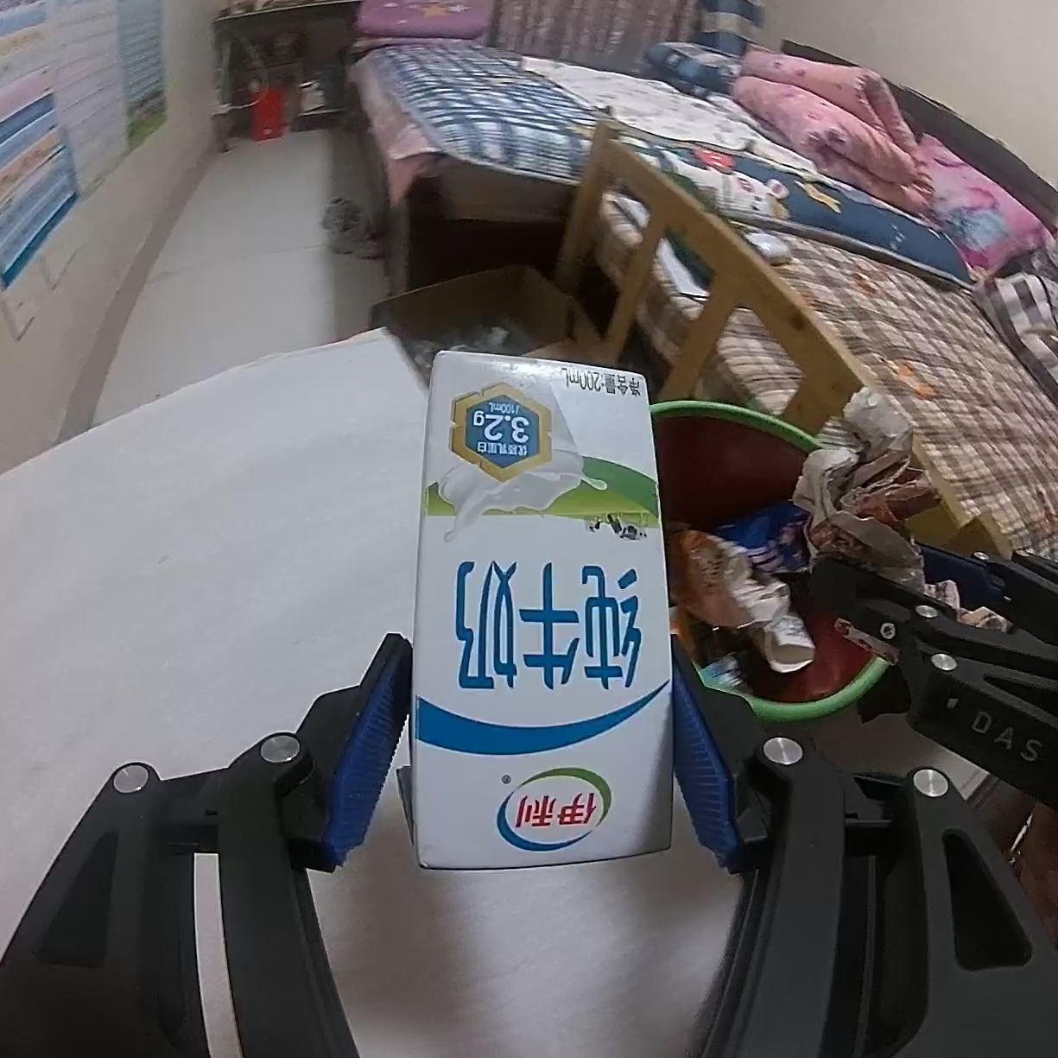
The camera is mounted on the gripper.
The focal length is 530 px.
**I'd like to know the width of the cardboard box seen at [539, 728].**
5 cm

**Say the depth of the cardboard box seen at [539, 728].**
9 cm

